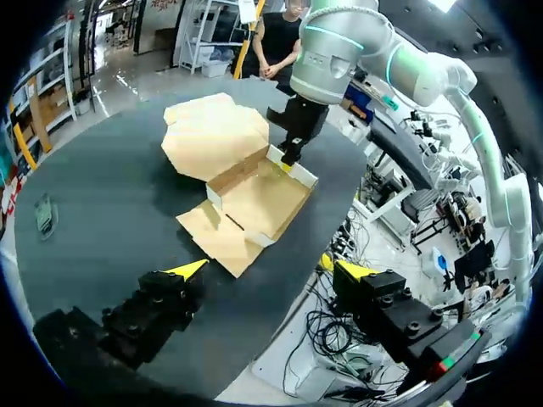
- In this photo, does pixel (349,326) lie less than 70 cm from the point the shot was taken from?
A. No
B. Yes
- A
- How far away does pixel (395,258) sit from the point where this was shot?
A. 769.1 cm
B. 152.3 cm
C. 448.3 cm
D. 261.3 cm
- B
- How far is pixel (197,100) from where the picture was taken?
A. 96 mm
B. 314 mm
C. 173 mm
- B
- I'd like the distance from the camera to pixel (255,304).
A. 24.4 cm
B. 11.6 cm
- A
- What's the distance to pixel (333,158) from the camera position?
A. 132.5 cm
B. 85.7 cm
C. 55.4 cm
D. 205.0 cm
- C
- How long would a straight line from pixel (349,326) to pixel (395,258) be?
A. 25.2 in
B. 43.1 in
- B
